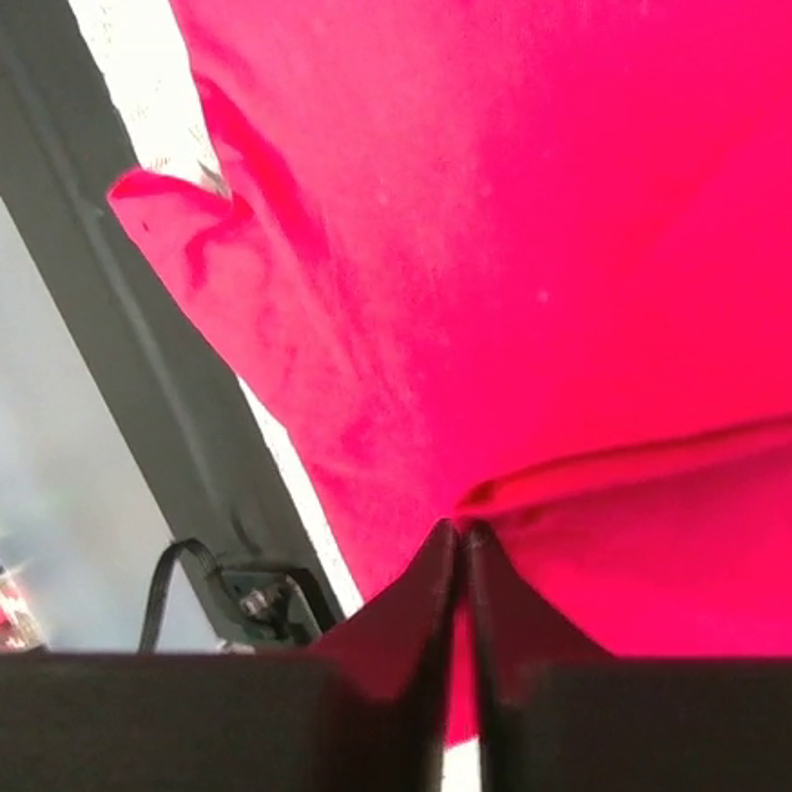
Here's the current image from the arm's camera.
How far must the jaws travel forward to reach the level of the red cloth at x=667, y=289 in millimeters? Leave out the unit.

49

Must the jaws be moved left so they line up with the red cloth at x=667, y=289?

No

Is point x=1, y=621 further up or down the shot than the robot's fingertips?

Down

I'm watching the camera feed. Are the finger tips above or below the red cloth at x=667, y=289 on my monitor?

Below

